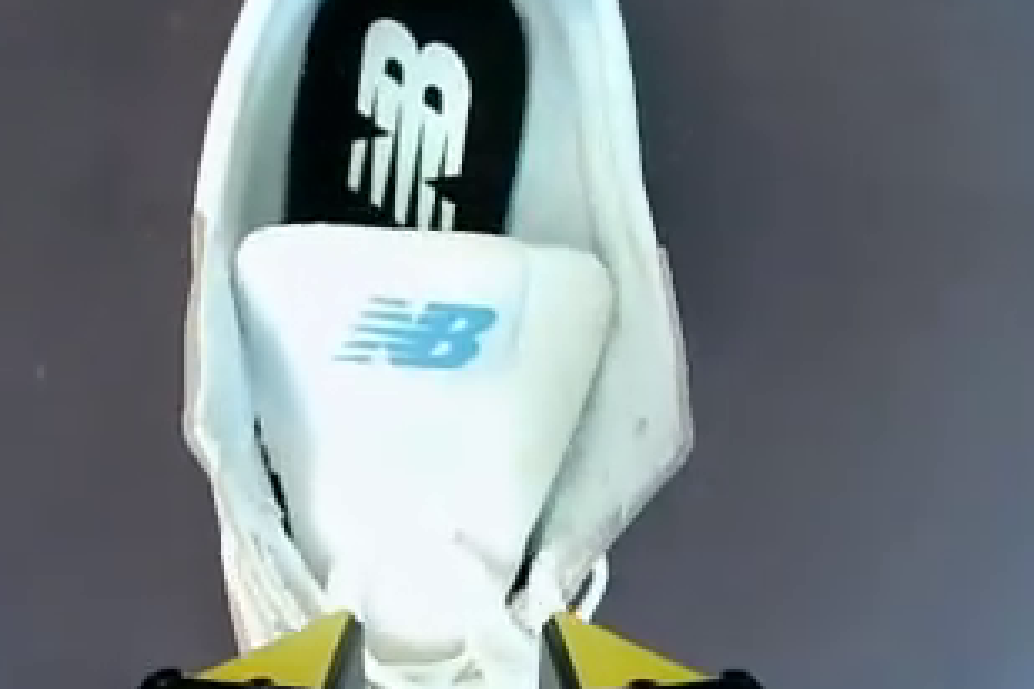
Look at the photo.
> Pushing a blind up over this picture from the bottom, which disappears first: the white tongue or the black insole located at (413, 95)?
The white tongue.
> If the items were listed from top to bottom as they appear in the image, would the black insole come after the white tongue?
No.
